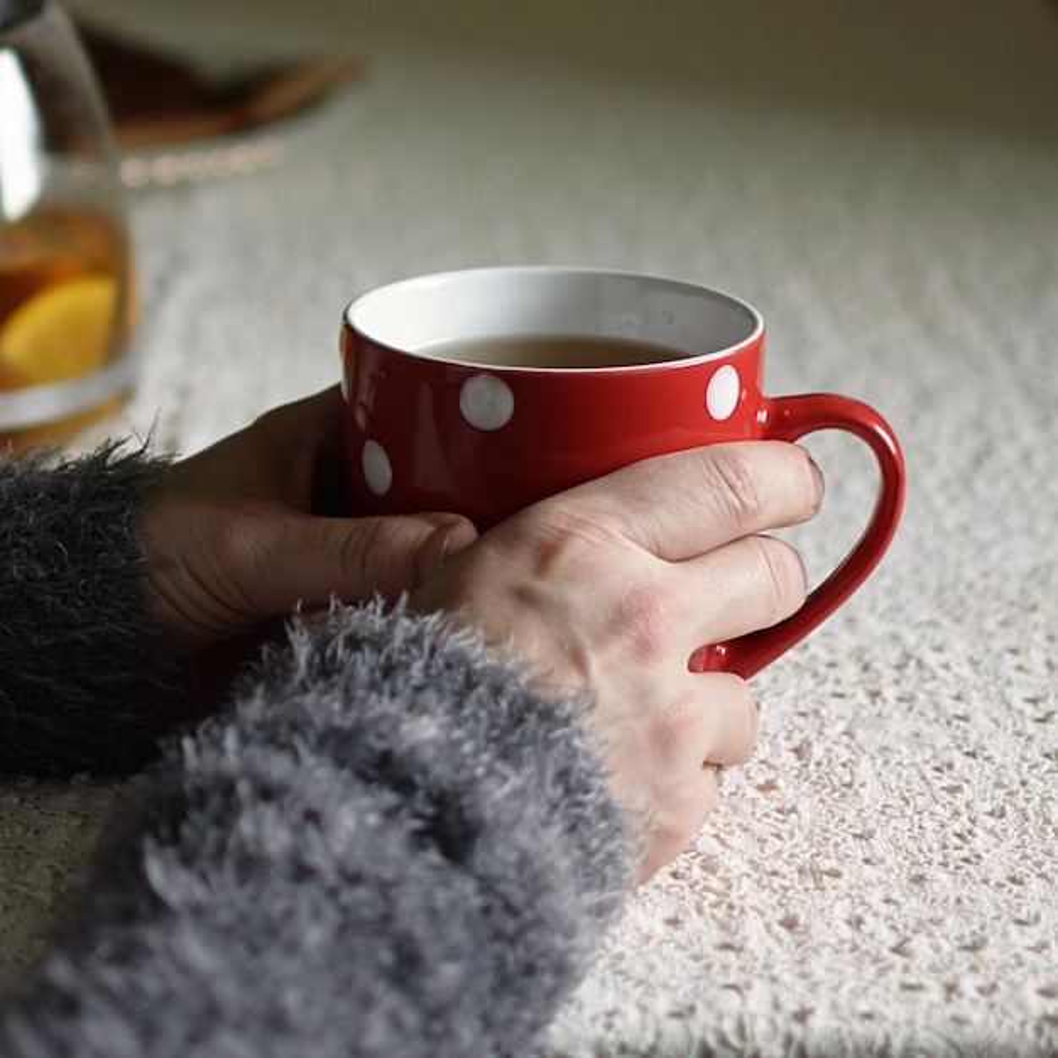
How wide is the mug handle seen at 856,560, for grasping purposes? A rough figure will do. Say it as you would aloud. four centimetres
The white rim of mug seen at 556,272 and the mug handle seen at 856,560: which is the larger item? the white rim of mug
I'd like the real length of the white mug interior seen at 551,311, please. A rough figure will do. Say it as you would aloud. ten centimetres
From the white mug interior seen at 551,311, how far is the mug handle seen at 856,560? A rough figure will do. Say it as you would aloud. ten centimetres
